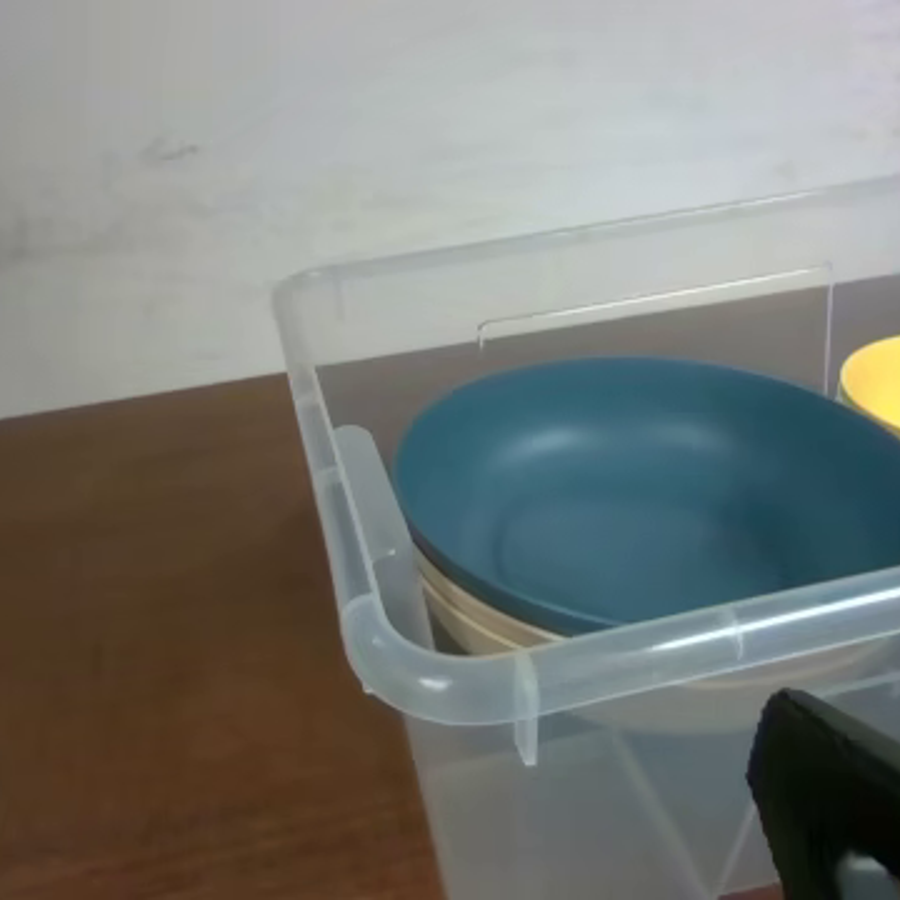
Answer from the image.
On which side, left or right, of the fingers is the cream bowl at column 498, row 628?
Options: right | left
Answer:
right
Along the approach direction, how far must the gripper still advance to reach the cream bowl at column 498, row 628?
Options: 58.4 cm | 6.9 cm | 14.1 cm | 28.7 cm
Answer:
14.1 cm
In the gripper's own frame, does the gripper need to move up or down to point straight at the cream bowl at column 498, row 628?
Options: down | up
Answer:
down
